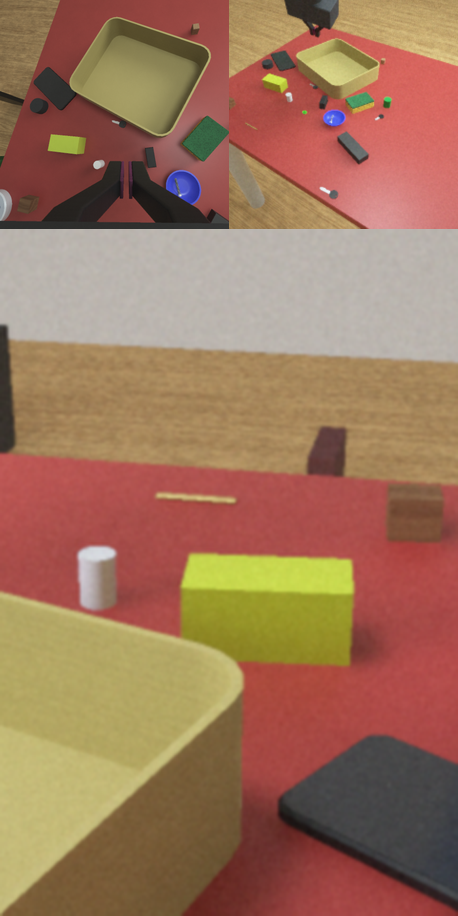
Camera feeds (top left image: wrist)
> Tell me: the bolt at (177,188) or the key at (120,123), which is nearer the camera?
the bolt
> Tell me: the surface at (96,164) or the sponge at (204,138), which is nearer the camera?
the sponge at (204,138)
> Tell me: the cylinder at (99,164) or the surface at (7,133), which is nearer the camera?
the cylinder at (99,164)
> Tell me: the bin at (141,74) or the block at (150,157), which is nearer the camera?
the block
